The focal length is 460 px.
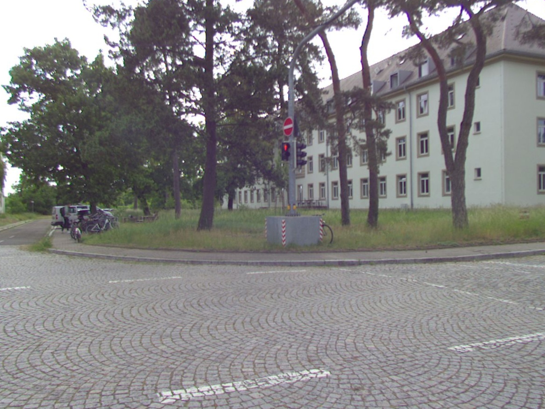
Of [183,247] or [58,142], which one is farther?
[58,142]

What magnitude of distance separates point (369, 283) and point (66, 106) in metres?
29.3

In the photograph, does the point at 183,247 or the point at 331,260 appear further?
the point at 183,247

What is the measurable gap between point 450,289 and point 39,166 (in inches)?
1098

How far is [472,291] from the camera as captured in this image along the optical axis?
26.4 ft

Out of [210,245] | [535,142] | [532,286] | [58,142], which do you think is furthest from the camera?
[535,142]

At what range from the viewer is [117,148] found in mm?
16494

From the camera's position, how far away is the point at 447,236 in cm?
1645

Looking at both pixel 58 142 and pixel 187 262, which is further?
pixel 58 142

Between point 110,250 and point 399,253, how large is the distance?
32.7 feet

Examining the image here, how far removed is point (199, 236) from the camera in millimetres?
19617

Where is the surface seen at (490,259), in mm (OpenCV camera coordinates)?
(6113, 1500, 13393)

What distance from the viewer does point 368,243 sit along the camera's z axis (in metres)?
15.8

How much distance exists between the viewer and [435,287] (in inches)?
332

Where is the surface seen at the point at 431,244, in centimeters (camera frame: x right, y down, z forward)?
(515, 128, 1540)

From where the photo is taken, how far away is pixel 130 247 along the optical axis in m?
16.6

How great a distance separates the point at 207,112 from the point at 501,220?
11917 millimetres

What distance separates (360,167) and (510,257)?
37.6 metres

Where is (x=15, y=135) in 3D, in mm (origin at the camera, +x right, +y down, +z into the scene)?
(-16646, -4312, 29163)

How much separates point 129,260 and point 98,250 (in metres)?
3.89

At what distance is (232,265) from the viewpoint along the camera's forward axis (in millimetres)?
12679

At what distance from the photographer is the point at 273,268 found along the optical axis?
12.4 meters

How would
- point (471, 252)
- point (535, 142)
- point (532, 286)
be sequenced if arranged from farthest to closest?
point (535, 142)
point (471, 252)
point (532, 286)
